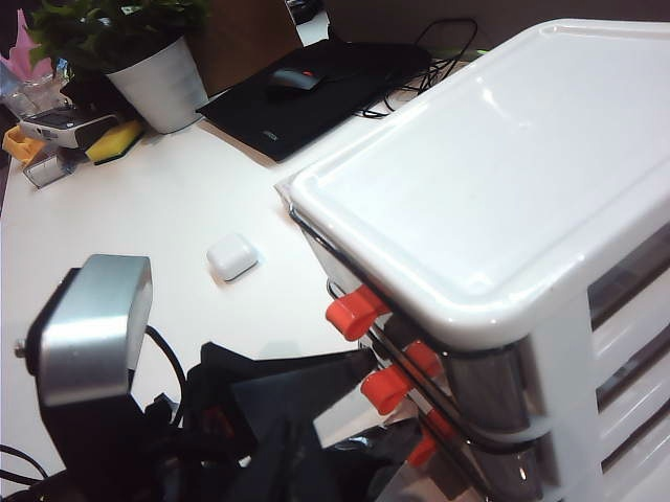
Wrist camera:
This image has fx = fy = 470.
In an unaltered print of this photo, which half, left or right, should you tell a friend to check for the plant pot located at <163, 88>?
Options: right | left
left
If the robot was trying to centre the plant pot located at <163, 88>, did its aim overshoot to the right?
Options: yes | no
yes
